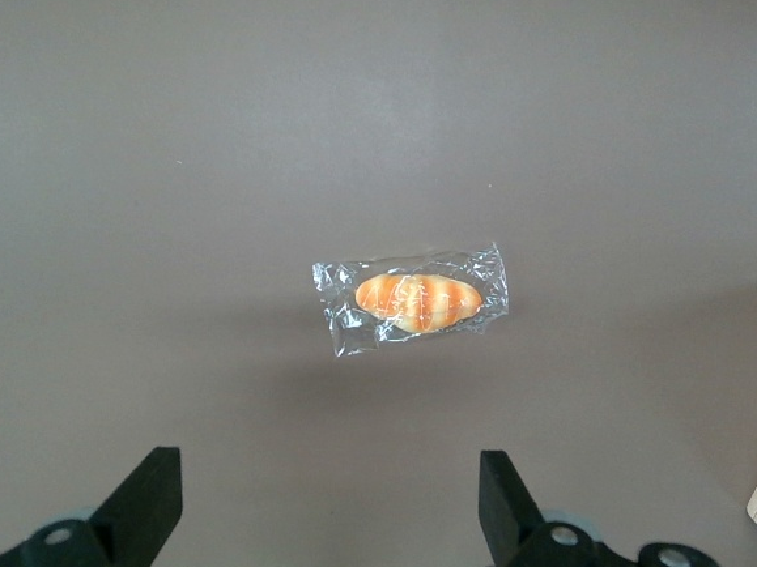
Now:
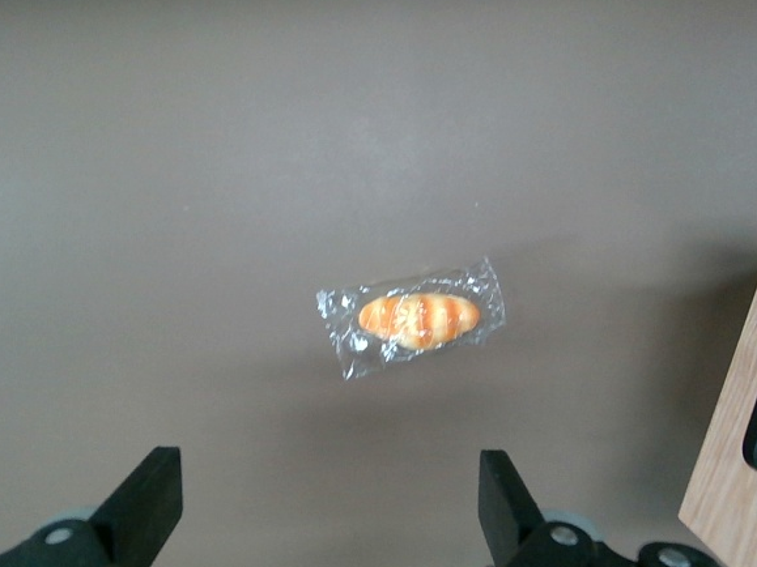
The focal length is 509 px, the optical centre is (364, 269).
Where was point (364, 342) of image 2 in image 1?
[359, 320]
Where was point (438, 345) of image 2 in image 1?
[436, 330]
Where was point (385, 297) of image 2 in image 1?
[385, 275]
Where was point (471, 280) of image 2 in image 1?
[476, 265]
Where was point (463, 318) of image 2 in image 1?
[465, 304]
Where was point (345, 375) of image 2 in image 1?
[337, 352]
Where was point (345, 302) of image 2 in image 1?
[343, 277]
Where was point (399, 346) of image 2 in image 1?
[395, 328]
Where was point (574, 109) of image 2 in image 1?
[604, 93]
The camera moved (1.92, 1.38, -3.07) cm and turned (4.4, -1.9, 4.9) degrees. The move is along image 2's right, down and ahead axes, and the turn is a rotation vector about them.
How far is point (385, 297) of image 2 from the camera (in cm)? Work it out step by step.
Same point in image 1: (385, 275)
Lens distortion: small
With the camera's turn undone = (385, 275) rotated by (-4.4, 1.9, -4.9) degrees = (404, 312)
Parallax in x = 404 − 385 = 19 px
Pixels from centre = 404 − 364 = 40 px
Depth = (focal length × move right − pixels from centre × move ahead) ÷ parallax = (509 × 1.92 − 40 × (-3.07)) ÷ 19 = (977.28 − (-122.8)) ÷ 19 = 1100.08 ÷ 19 = 57.9 cm
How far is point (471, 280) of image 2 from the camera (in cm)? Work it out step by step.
Same point in image 1: (476, 265)
Lens distortion: small
With the camera's turn undone = (476, 265) rotated by (-4.4, 1.9, -4.9) degrees = (495, 294)
Parallax in x = 495 − 471 = 24 px
Pixels from centre = 495 − 364 = 131 px
Depth = (focal length × move right − pixels from centre × move ahead) ÷ parallax = (509 × 1.92 − 131 × (-3.07)) ÷ 24 = (977.28 − (-402.17)) ÷ 24 = 1379.45 ÷ 24 = 57.5 cm
